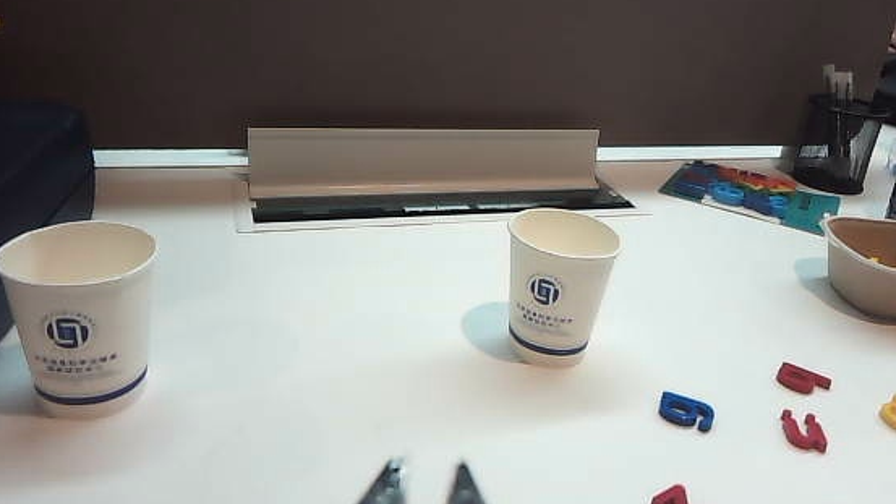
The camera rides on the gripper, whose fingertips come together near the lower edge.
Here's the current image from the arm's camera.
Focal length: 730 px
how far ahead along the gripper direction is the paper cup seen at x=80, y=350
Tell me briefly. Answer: Approx. 0.217m.
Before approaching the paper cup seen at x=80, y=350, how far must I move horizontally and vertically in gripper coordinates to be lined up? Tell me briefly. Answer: You'd move 0.200m left and 0.164m down.
